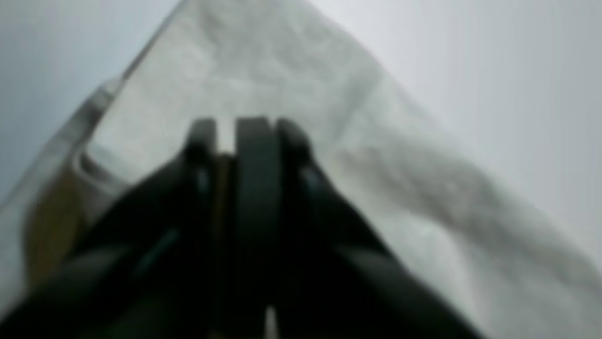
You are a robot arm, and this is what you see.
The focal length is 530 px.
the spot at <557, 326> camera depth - 7.8 inches
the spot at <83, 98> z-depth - 6.1 inches
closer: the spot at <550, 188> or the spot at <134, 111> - the spot at <134, 111>
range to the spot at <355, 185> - 7.0 inches
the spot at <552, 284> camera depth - 7.9 inches
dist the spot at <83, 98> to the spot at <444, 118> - 5.0 inches
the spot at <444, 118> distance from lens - 7.9 inches
